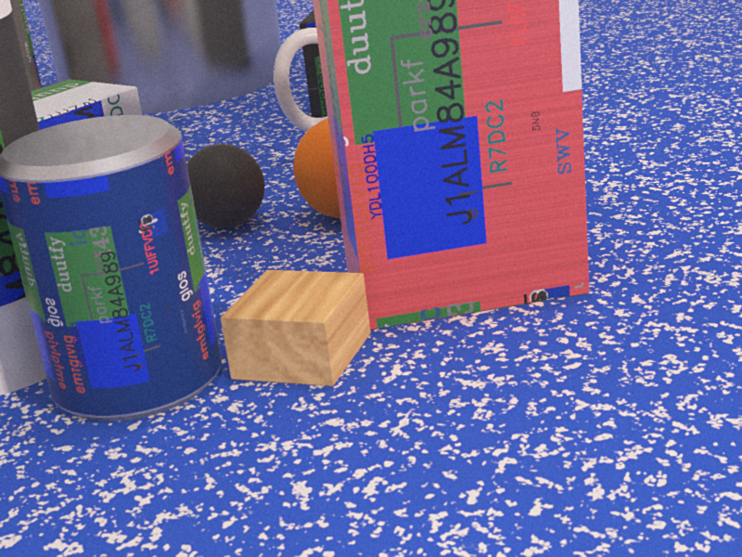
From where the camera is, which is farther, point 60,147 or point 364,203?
point 364,203

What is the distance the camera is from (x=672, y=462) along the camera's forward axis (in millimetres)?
404

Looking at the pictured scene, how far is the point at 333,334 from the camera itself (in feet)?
1.57

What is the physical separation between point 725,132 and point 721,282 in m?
0.23

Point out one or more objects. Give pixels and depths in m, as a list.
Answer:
- block [297, 327]: 0.474 m
- can [111, 265]: 0.444 m

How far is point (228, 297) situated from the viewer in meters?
0.58

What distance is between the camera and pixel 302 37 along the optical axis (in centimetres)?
73.1

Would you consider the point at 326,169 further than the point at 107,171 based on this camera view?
Yes

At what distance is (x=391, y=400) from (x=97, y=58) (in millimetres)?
556

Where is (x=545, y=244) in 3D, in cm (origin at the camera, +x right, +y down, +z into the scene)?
(7.9, -1.5, 52.3)

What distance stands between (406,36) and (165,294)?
0.472 ft

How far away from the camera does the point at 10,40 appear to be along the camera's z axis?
0.48 m

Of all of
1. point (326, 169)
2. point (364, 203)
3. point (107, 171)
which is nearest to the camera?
point (107, 171)

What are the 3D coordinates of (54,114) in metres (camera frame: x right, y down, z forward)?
(-0.186, -0.096, 0.680)

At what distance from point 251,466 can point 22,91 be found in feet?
0.63

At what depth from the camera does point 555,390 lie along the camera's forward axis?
1.506ft

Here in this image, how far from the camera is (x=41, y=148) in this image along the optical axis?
0.46m

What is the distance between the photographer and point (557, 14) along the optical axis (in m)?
0.48
